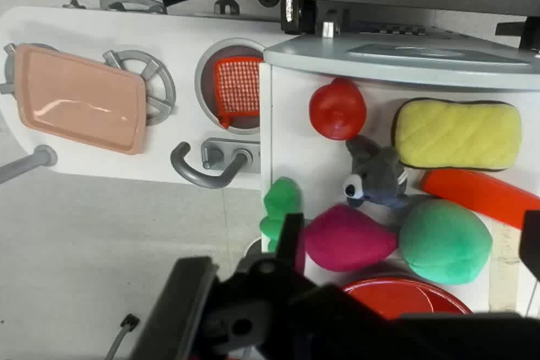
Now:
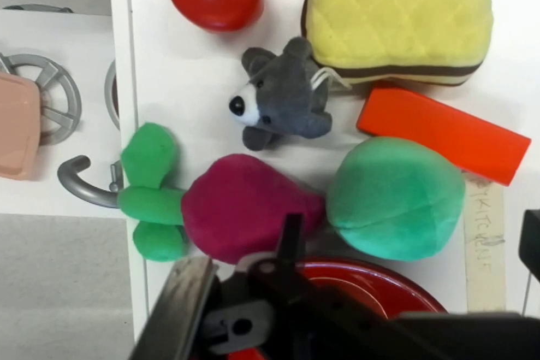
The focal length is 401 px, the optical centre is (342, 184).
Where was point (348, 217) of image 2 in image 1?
[415, 258]
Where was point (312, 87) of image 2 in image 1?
[398, 183]
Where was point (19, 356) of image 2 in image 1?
[112, 277]
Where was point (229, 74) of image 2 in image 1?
[334, 147]
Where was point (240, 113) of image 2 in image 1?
[351, 195]
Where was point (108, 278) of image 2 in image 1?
[181, 219]
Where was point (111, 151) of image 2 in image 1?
[200, 132]
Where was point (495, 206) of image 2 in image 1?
[514, 239]
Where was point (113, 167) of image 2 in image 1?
[205, 148]
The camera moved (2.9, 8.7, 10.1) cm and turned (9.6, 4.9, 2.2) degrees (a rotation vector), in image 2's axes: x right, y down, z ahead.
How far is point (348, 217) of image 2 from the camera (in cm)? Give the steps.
Match in image 1: (415, 258)
Lens distortion: small
Corrected for the turn = (415, 258) rotated by (-9.6, -4.9, -2.2) degrees = (387, 327)
Shift in y = 327 - 217 = 110 px
Pixels from centre = 327 - 184 = 143 px
Depth = (focal length * move down - pixels from centre * move ahead) / shift = (401 * 8.7 - 143 * 10.1) / 110 = (3488.7 - 1444.3) / 110 = 2044.4 / 110 = 18.6 cm
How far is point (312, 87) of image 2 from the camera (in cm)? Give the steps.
Match in image 1: (398, 183)
Lens distortion: small
Corrected for the turn = (398, 183) rotated by (-9.6, -4.9, -2.2) degrees = (365, 249)
Shift in y = 249 - 87 = 162 px
Pixels from centre = 249 - 184 = 65 px
Depth = (focal length * move down - pixels from centre * move ahead) / shift = (401 * 8.7 - 65 * 10.1) / 162 = (3488.7 - 656.5) / 162 = 2832.2 / 162 = 17.5 cm
